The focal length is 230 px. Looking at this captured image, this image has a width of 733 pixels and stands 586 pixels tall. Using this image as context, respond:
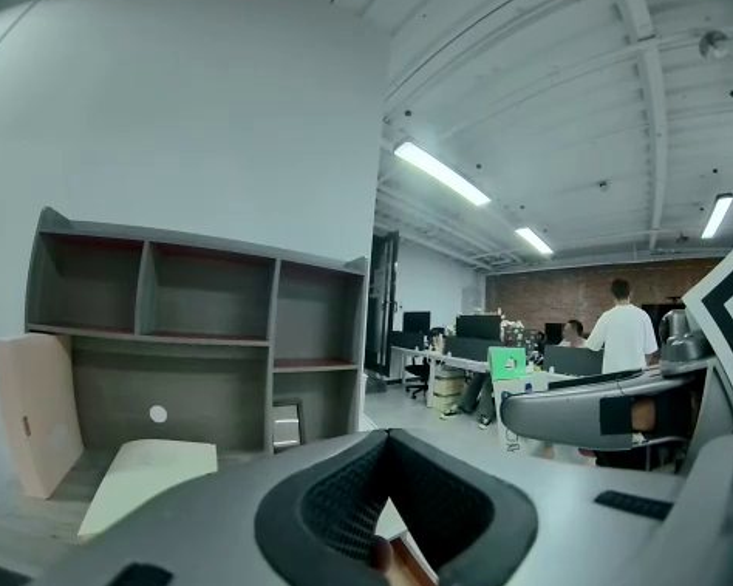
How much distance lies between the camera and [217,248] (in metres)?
0.494

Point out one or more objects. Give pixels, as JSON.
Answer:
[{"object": "drawer", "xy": [412, 580]}]

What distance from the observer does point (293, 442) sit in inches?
24.18

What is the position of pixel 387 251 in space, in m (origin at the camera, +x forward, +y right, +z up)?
(3.619, 0.321, 0.654)

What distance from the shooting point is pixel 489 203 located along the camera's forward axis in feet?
9.057

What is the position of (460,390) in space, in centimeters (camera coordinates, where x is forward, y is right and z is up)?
(282.6, 126.0, -130.3)

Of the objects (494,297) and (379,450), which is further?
(494,297)

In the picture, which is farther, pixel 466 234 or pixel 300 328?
pixel 466 234

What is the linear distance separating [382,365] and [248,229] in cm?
304.7

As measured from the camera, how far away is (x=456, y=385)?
9.212ft

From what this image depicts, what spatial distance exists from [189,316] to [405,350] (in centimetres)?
301.0

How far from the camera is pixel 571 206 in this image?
96.44 inches

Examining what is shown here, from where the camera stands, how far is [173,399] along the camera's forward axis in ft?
1.643

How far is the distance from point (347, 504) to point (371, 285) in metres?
3.743

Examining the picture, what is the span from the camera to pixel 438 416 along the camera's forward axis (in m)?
2.509

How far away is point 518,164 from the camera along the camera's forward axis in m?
2.046

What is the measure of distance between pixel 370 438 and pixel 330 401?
71.9 centimetres

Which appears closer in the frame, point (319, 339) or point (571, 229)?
point (319, 339)
